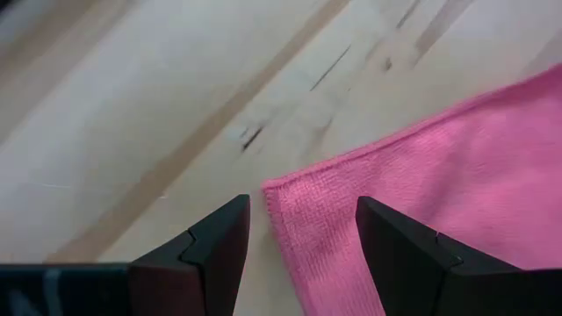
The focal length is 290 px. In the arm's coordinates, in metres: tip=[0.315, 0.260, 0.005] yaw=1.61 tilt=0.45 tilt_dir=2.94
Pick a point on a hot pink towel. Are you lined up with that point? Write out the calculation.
Hot pink towel: at (465, 171)
Spot straight below the gripper: (302, 207)
Gap right in the image ≈ 0.080 m
Gap up in the image ≈ 0.016 m
Image right, in the arm's axes = (cos(yaw), sin(yaw)) = (cos(1.61), sin(1.61)) = (-0.039, 0.999)
Image up, in the arm's axes = (-sin(yaw), cos(yaw)) = (-0.999, -0.039)
Move = gap right · image right + gap up · image up = 0.080 · (-0.039, 0.999) + 0.016 · (-0.999, -0.039) = (-0.019, 0.079) m
Target = tip + move = (0.315, 0.260) + (-0.019, 0.079) = (0.296, 0.339) m
Distance to move = √((-0.019)² + 0.079²) = 0.081 m
Lined up (within 0.02 m)? 0.081 ≥ 0.02, so no
